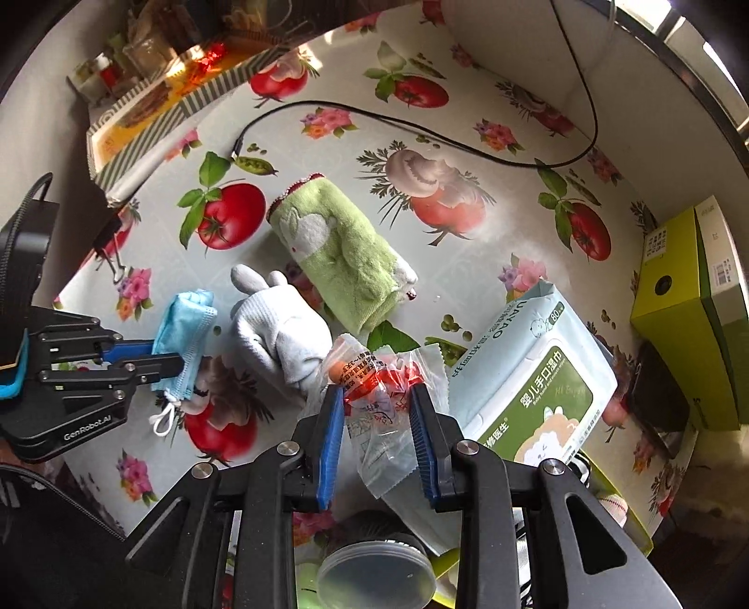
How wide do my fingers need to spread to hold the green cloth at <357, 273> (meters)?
0.055 meters
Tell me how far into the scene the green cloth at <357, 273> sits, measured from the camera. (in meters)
0.172 meters
